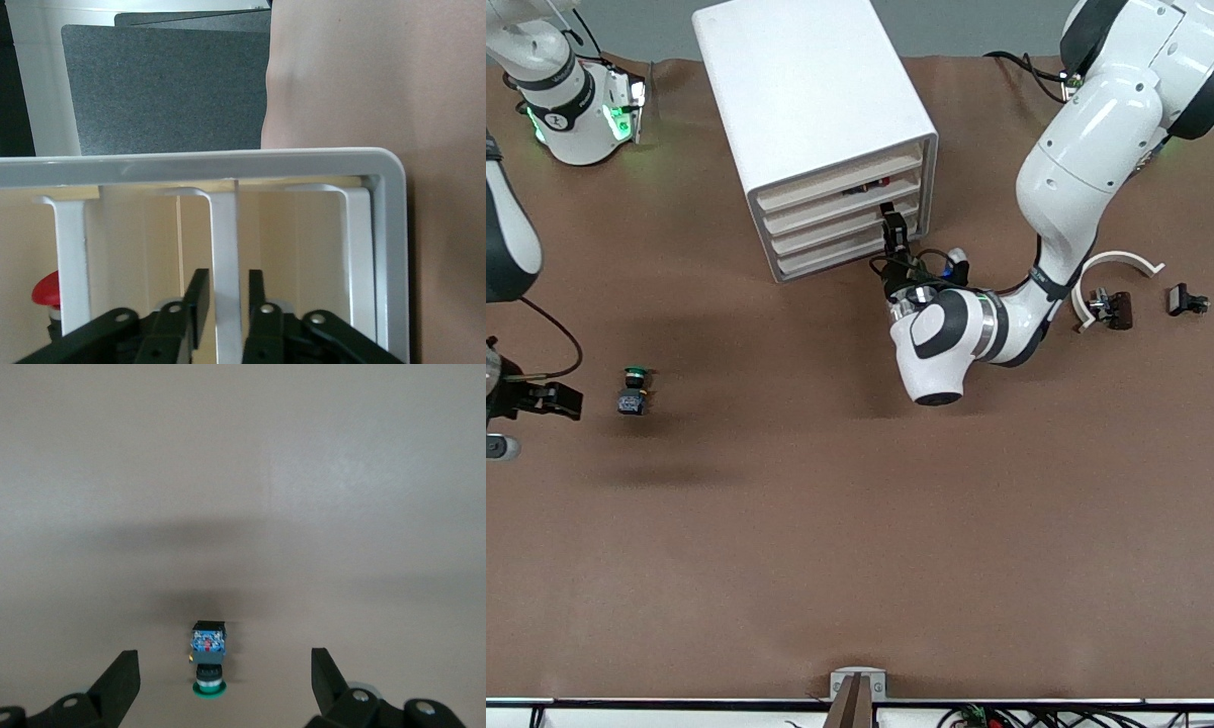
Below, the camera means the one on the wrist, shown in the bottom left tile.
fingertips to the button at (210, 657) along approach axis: 13.8 cm.
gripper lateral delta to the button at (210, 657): Left by 2.5 cm.
